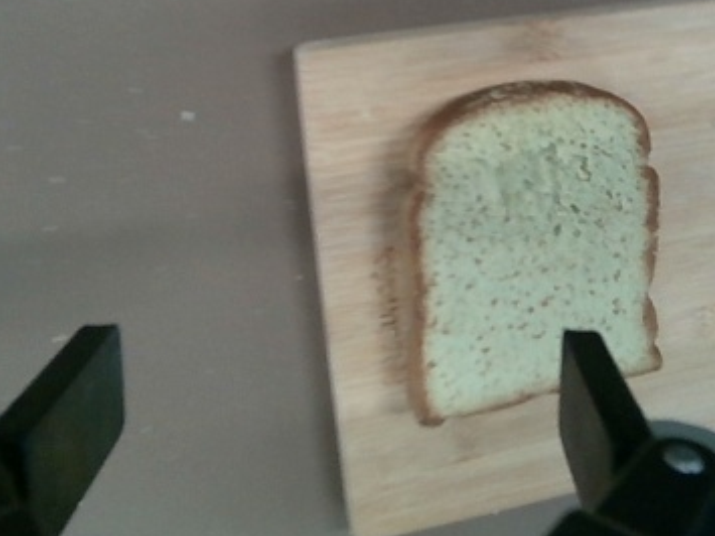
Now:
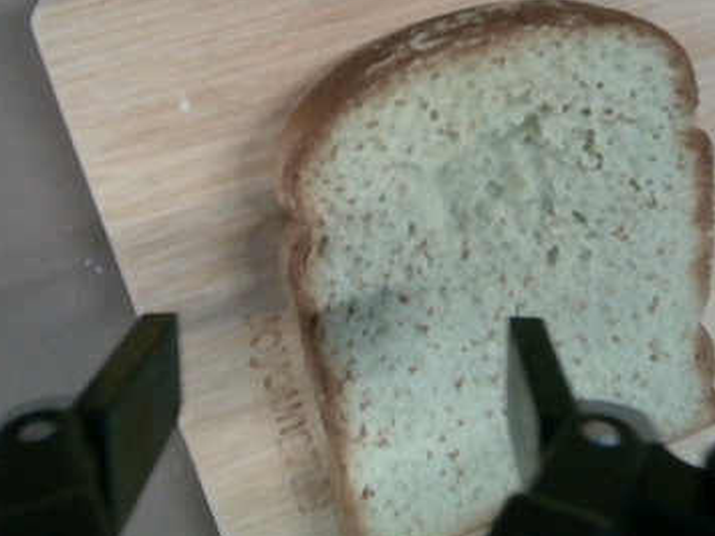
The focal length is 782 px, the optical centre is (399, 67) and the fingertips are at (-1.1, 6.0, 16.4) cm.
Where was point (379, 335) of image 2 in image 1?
[452, 260]
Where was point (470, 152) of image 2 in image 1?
[515, 160]
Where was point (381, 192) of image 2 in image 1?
[465, 173]
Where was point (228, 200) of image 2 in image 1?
[378, 171]
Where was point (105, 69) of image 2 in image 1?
[328, 88]
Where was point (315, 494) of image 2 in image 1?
[394, 373]
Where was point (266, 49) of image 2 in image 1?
[412, 89]
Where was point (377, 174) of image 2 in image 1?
[465, 163]
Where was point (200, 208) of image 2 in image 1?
[362, 173]
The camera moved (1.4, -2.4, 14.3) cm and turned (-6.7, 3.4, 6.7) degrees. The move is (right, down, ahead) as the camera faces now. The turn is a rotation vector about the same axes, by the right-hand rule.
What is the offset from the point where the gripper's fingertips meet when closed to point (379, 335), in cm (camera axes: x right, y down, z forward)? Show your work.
In image 1: (452, 260)
Lens distortion: small
With the camera's turn undone = (452, 260) rotated by (6.7, -3.4, -6.7) degrees = (421, 160)
Parallax in y = 160 - 335 = -175 px
Pixels from centre = 160 - 67 = 93 px
Depth = (focal length · move down - pixels from centre · move ahead) / parallax = (782 · (-2.4) - 93 · 14.3) / (-175) = (-1876.8 - 1329.9) / (-175) = -3206.7 / (-175) = 18.3 cm
Right of the camera = (x - centre x) · depth / focal length = (379 - 399) · 18.3 / 782 = -0.5 cm
Down from the camera = (y - centre y) · depth / focal length = (335 - 67) · 18.3 / 782 = 6.3 cm
Offset = (right, down, depth) - fingertips = (-0.5, 6.3, 18.3) - (-1.1, 6.0, 16.4) = (0.6, 0.3, 1.9) cm
Would the fingertips close on that exact spot? no
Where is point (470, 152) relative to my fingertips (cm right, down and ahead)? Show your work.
In image 1: (515, 160)
Lens distortion: small
With the camera's turn undone = (515, 160) rotated by (6.7, -3.4, -6.7) degrees = (472, 57)
Parallax in y = 57 - 152 = -95 px
Pixels from centre = 57 - 67 = -10 px
Depth = (focal length · move down - pixels from centre · move ahead) / parallax = (782 · (-2.4) - (-10) · 14.3) / (-95) = (-1876.8 - (-143)) / (-95) = -1733.8 / (-95) = 18.3 cm
Right of the camera = (x - centre x) · depth / focal length = (470 - 399) · 18.3 / 782 = 1.7 cm
Down from the camera = (y - centre y) · depth / focal length = (152 - 67) · 18.3 / 782 = 2.0 cm
Offset = (right, down, depth) - fingertips = (1.7, 2.0, 18.3) - (-1.1, 6.0, 16.4) = (2.8, -4.0, 1.9) cm
Would the fingertips close on that exact spot? no
